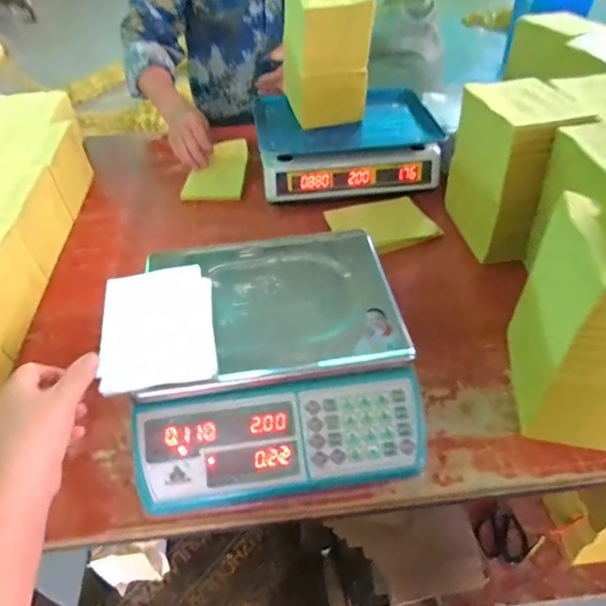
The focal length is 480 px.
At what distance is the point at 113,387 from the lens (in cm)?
46.6

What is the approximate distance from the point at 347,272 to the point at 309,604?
0.656 metres

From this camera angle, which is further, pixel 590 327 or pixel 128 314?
pixel 128 314

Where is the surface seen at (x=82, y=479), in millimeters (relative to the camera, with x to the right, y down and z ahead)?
(-236, 189, 511)

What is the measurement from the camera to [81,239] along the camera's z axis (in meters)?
0.805

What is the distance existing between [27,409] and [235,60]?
979 mm

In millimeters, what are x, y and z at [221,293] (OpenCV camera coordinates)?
(-96, -12, 564)

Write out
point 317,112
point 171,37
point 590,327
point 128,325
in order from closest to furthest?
point 590,327
point 128,325
point 317,112
point 171,37

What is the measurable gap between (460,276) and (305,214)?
11.53 inches

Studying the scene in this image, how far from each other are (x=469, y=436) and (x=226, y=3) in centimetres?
98.9

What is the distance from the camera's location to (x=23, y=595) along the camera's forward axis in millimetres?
307

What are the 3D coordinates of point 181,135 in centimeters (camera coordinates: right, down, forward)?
(-23.5, -32.4, 92.5)

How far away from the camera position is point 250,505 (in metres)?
0.476

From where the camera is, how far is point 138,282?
0.573m

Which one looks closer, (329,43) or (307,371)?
(307,371)

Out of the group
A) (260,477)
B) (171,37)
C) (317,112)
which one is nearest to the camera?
(260,477)

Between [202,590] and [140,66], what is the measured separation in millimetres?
1053

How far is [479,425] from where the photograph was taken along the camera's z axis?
0.552 meters

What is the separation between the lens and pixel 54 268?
75.0cm

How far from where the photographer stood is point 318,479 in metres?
0.476

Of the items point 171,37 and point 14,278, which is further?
point 171,37

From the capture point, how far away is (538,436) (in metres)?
0.533

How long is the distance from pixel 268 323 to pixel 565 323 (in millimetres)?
305
